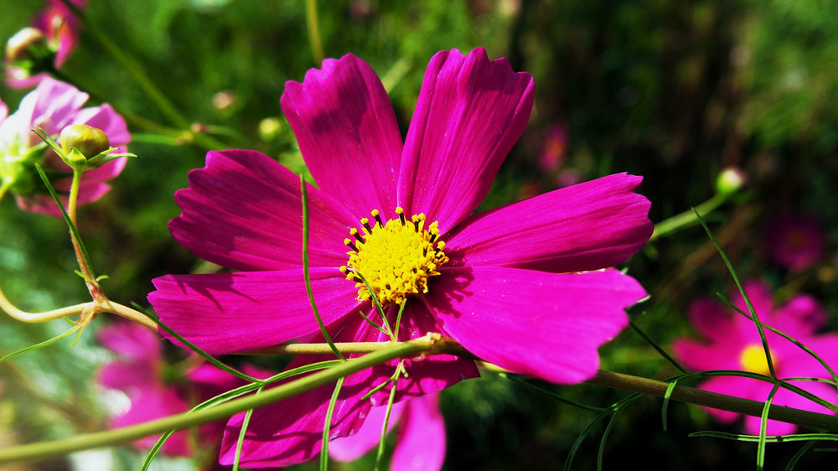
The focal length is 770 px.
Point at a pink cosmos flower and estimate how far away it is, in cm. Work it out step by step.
Pixel: (400, 245)
Opposite edges: (157, 279), (647, 220)
Apparent size = √((647 − 157)² + (279 − 220)²) = 494 px
Physical size ≈ 7.7 cm
Depth = focal length × physical size ÷ apparent size = 770 × 7.7 ÷ 494 = 12.0 cm
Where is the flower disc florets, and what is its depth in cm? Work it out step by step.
Pixel: (394, 256)
Opposite edges: (346, 274), (442, 240)
Apparent size = √((442 − 346)² + (274 − 240)²) = 102 px
Physical size ≈ 1.7 cm
Depth = focal length × physical size ÷ apparent size = 770 × 1.7 ÷ 102 = 12.8 cm
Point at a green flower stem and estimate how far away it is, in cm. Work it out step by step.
Pixel: (354, 348)
Opposite edges: (242, 353), (472, 354)
Apparent size = √((472 − 242)² + (354 − 353)²) = 230 px
Physical size ≈ 3.2 cm
Depth = focal length × physical size ÷ apparent size = 770 × 3.2 ÷ 230 = 10.7 cm
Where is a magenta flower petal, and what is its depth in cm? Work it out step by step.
Pixel: (534, 317)
Opposite edges: (428, 307), (628, 322)
Apparent size = √((628 − 428)² + (322 − 307)²) = 201 px
Physical size ≈ 2.7 cm
Depth = focal length × physical size ÷ apparent size = 770 × 2.7 ÷ 201 = 10.3 cm
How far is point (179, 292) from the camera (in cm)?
11.3
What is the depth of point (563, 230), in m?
0.114
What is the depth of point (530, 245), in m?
0.118
